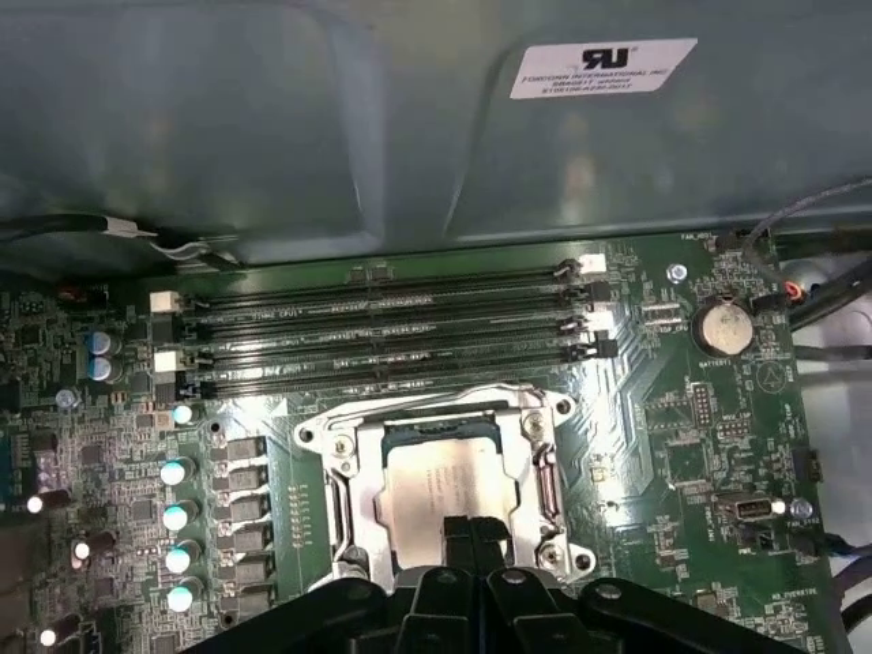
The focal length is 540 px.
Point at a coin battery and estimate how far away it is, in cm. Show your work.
Pixel: (722, 323)
Opposite edges: (701, 306), (745, 349)
Size in pixels = sqrt((745 - 701)^2 + (349 - 306)^2) = 62 px
Physical size ≈ 2.3 cm
Distance from the camera = focal length * physical size / size in pixels = 540 * 2.3 / 62 = 20.0 cm
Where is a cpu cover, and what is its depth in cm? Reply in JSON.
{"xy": [433, 408], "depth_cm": 19.5}
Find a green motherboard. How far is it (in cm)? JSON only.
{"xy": [656, 448], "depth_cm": 20.2}
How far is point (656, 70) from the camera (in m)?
0.10
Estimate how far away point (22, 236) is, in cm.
13.7
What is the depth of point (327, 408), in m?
0.20
